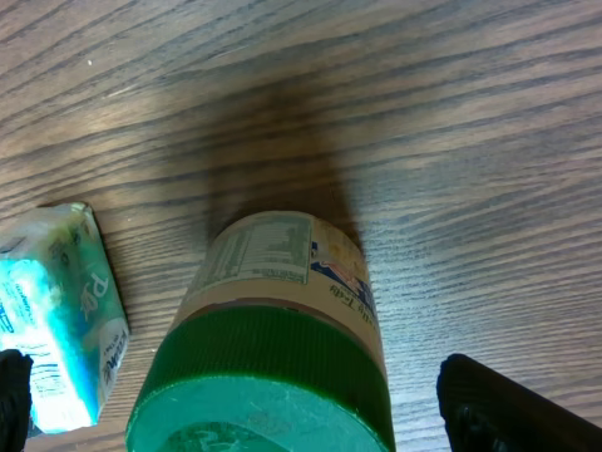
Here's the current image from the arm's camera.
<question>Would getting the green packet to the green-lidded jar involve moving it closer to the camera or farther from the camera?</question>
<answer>Closer</answer>
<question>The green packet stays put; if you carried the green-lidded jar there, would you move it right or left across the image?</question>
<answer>Left</answer>
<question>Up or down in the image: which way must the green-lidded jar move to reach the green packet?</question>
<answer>Up</answer>
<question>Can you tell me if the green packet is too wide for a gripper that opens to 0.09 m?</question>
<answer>Nope</answer>
